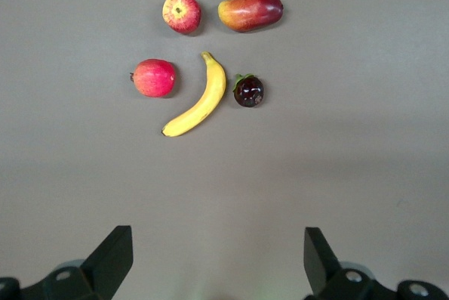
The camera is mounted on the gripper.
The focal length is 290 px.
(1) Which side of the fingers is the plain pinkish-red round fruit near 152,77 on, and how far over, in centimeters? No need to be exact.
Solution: Left by 15 centimeters.
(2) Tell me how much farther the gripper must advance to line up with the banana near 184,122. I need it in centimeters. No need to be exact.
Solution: Around 43 centimeters.
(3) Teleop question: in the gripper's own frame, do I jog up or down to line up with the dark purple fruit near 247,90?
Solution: Up.
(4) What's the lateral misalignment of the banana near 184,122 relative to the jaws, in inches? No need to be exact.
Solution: Left by 4 inches.
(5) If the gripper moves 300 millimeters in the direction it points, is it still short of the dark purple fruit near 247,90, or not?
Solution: Yes.
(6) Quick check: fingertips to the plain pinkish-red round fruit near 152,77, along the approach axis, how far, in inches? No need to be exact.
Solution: Around 16 inches.
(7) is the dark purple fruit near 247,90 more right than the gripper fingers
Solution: Yes.
